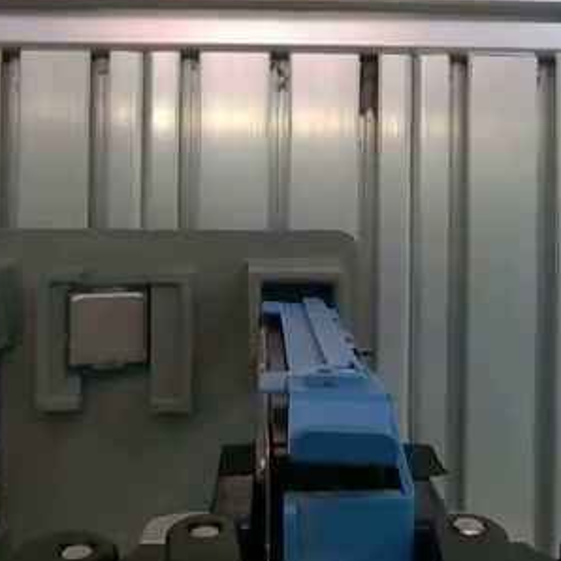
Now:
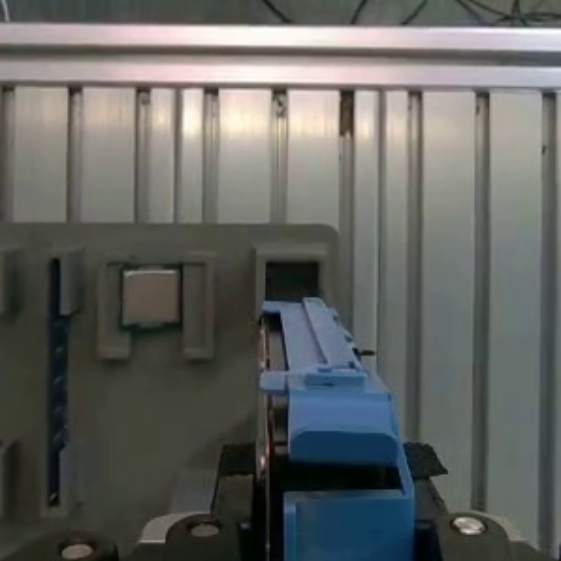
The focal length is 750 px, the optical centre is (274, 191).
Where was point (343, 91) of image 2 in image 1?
[364, 55]
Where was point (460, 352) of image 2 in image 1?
[518, 400]
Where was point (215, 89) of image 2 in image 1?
[195, 52]
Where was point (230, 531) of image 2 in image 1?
on the gripper
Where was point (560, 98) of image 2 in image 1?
out of view
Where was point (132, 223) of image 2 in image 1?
[85, 229]
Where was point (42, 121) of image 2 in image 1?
out of view
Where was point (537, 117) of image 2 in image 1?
out of view
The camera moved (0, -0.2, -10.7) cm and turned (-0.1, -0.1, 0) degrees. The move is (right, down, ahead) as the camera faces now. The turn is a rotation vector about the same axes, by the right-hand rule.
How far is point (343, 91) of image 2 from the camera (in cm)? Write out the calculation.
Match in image 1: (364, 55)
Lens distortion: small
With the camera's turn undone = (364, 55) rotated by (0.1, 0.1, 0) degrees = (365, 54)
Parallax in y = 54 - 91 = -37 px
Pixels from centre = 54 - 191 = -137 px
Depth = (focal length * move down - pixels from centre * move ahead) / parallax = (750 * (-0.2) - (-137) * (-10.7)) / (-37) = (-150 - 1465.9) / (-37) = -1615.9 / (-37) = 43.7 cm
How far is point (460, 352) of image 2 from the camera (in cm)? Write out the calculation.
Match in image 1: (518, 400)
Lens distortion: small
With the camera's turn undone = (518, 400) rotated by (0.1, 0.1, 0) degrees = (519, 399)
Parallax in x = 519 - 460 = 59 px
Pixels from centre = 519 - 274 = 245 px
Depth = (focal length * move right - pixels from centre * move ahead) / parallax = (750 * 0 - 245 * (-10.7)) / 59 = (0 - (-2621.5)) / 59 = 2621.5 / 59 = 44.4 cm
